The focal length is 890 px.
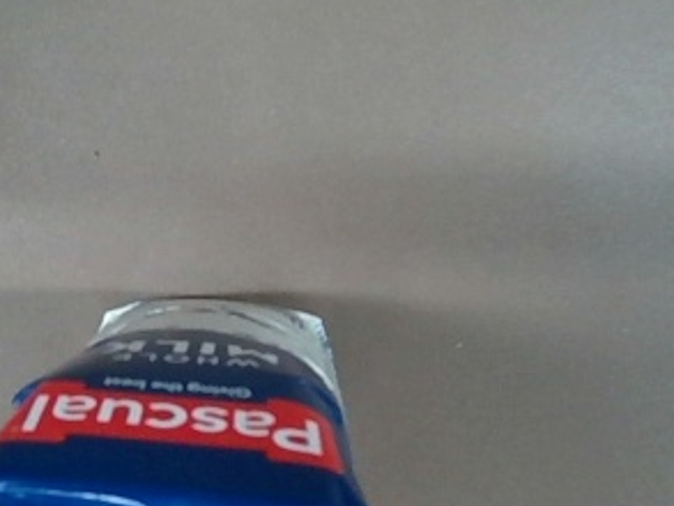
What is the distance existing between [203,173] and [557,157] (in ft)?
0.393

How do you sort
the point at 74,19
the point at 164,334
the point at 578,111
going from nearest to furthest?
the point at 164,334 → the point at 74,19 → the point at 578,111

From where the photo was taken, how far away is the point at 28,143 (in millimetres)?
294

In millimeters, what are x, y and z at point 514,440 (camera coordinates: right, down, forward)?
(64, 68, 327)

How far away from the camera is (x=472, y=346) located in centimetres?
32.1

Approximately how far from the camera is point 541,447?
32.8cm

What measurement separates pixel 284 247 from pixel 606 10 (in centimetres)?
13.0

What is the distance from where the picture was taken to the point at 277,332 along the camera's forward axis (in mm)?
266

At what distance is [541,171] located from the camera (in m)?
0.317

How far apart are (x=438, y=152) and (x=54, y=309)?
14.2cm

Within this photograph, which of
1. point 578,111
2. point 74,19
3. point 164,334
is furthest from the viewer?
point 578,111

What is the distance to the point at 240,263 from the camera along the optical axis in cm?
30.7

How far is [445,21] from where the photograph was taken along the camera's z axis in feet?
1.008

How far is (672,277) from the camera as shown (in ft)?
1.071

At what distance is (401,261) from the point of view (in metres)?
0.314

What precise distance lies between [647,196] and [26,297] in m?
0.216

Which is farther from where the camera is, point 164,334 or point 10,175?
point 10,175

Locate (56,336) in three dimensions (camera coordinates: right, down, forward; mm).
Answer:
(-98, 29, 302)

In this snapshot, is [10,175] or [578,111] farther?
[578,111]

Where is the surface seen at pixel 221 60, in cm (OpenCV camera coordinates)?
(-3.8, -6.3, 30.0)

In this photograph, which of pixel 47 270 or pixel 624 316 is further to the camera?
pixel 624 316

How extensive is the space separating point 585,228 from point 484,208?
36 millimetres

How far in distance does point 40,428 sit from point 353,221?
0.603 feet
